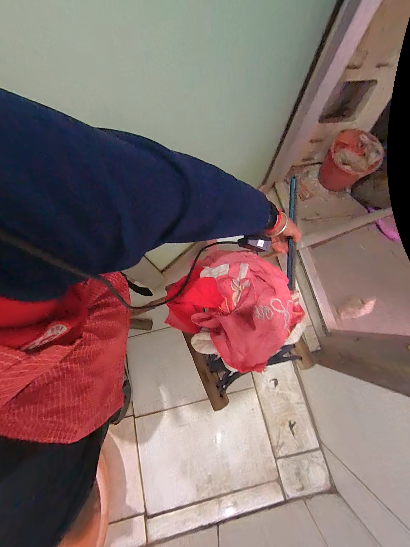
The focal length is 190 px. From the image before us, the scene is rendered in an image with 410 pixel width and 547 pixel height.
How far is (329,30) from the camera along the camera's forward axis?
0.342m

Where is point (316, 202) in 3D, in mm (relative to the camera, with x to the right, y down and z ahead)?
(518, -330, 904)

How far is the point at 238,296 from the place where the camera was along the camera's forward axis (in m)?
0.352

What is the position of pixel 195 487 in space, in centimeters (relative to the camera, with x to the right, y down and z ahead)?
(-2.6, 62.1, 56.3)

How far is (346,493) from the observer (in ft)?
1.693

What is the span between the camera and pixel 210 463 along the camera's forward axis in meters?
0.580

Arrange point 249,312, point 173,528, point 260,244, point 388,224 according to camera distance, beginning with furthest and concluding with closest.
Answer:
point 388,224 → point 173,528 → point 260,244 → point 249,312

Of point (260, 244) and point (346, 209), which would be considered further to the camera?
point (346, 209)

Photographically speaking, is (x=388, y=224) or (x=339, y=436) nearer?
(x=339, y=436)

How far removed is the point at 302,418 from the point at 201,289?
553 mm

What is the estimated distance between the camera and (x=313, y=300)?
0.686 metres

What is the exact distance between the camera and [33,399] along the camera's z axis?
0.817 ft

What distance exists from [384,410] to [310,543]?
0.370 m

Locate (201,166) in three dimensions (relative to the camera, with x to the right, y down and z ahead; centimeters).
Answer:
(-0.4, -12.7, 23.0)

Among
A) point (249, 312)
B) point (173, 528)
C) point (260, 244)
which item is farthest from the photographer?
point (173, 528)

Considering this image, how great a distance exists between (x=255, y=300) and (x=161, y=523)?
711mm

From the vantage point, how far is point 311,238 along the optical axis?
719 mm

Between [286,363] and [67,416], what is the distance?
59.1cm

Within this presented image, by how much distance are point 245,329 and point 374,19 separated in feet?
3.072

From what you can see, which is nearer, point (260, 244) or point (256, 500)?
point (260, 244)

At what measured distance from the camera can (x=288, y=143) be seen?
60.2cm

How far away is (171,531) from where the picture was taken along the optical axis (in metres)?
0.531

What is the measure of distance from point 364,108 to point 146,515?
1.524m
